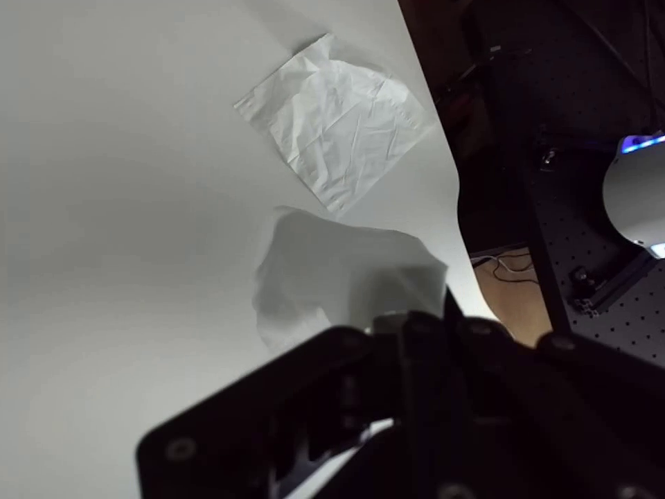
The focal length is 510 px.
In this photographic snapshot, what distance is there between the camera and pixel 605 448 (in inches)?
3.08

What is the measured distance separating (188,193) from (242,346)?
0.21 m

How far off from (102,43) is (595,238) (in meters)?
0.74

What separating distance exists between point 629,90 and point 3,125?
0.90 meters

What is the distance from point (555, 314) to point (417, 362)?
72.9 cm

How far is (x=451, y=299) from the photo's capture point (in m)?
0.15

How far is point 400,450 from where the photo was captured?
0.09 metres

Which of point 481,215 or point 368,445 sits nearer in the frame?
point 368,445

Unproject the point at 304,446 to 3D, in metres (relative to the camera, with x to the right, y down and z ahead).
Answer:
(-0.006, 0.043, 0.109)

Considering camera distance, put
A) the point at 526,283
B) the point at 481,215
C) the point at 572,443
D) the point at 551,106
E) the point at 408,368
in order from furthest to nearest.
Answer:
the point at 526,283 → the point at 481,215 → the point at 551,106 → the point at 408,368 → the point at 572,443

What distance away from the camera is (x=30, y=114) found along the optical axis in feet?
2.02

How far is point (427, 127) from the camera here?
2.460 feet

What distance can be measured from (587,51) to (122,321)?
0.79m

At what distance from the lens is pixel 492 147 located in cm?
95.4

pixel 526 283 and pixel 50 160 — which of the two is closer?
pixel 50 160

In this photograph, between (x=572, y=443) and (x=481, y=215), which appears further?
(x=481, y=215)

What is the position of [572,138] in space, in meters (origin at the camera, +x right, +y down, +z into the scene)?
(0.352, -0.163, 0.747)

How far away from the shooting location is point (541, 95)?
0.77 metres

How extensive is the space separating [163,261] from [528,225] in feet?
1.72

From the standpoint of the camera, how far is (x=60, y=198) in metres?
0.61

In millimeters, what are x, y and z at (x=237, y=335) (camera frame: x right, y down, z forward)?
(-122, 110, 647)

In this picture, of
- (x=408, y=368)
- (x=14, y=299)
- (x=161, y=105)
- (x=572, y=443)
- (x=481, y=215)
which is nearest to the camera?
(x=572, y=443)

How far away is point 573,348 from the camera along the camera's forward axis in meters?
0.12
